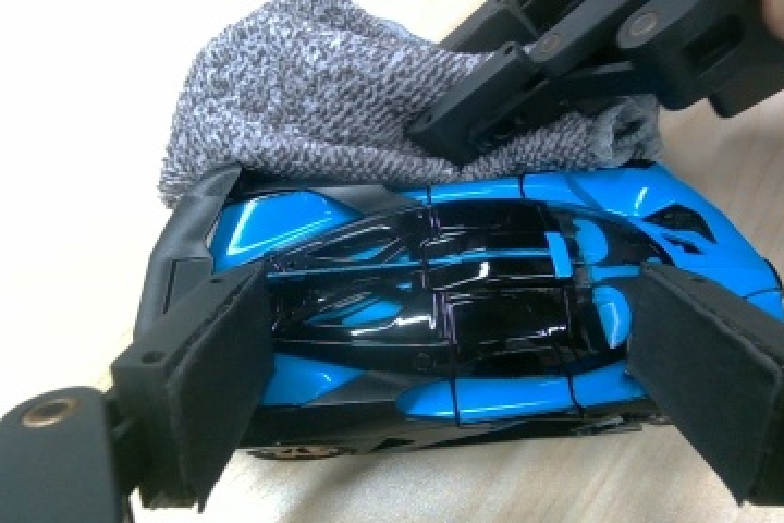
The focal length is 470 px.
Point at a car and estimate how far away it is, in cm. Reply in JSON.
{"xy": [451, 288], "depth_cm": 10.7}
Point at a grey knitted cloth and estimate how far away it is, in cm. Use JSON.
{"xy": [314, 81], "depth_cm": 12.8}
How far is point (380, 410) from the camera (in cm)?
9.9
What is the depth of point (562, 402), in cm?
10.1
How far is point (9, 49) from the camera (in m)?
0.199
